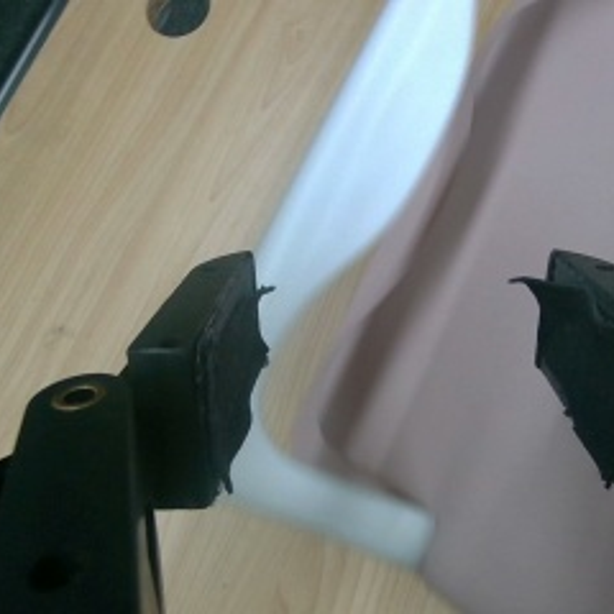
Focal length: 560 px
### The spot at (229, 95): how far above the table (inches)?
0.0 inches.

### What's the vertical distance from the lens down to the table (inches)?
13.9 inches.

